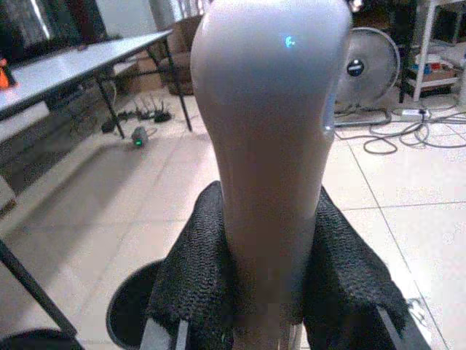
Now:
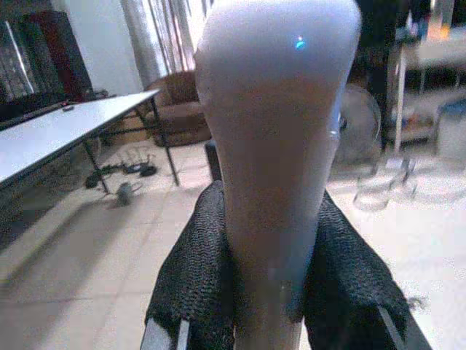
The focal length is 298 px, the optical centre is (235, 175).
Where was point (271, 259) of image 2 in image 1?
on the gripper
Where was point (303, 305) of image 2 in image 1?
on the gripper
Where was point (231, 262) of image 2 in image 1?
on the gripper
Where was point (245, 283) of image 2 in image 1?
on the gripper
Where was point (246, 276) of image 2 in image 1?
on the gripper
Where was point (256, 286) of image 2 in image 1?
on the gripper
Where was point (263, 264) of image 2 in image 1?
on the gripper
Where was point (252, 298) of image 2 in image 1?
on the gripper
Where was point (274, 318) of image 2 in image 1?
on the gripper
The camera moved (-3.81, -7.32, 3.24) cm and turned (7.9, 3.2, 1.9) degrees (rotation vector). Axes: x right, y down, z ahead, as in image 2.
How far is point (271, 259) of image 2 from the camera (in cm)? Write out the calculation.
Same point in image 1: it moves with the camera, so can't triangulate
Depth by eye ≈ 6.1 cm
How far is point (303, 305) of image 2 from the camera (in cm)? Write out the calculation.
Same point in image 1: it moves with the camera, so can't triangulate
Depth by eye ≈ 7.1 cm
